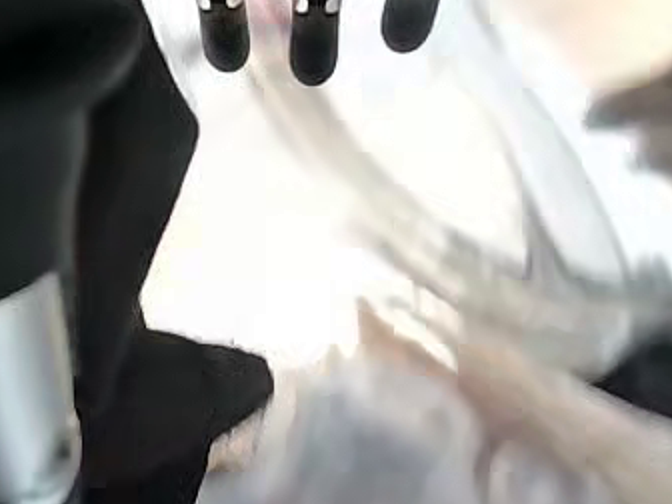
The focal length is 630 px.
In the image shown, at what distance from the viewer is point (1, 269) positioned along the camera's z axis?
0.057 metres

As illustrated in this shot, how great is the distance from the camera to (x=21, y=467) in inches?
2.72

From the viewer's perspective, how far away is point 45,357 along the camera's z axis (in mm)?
66

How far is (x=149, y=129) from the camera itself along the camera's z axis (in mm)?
116

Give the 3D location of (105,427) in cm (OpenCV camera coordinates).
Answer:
(-4.4, 3.3, 11.7)

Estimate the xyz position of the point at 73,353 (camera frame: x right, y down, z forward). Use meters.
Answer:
(-0.034, 0.013, 0.078)

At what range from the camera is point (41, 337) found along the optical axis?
6.5 cm

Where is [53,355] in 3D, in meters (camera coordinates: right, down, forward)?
(-0.032, 0.012, 0.068)

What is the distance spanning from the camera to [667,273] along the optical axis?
280 mm

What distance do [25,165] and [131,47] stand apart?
0.015 m

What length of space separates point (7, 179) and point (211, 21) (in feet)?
0.362

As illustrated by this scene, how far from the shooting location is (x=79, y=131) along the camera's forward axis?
5.7 centimetres

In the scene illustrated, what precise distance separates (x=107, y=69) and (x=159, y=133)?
0.218 feet

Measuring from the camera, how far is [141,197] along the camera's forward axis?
0.116 metres

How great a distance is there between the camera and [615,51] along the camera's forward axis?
10.58 inches
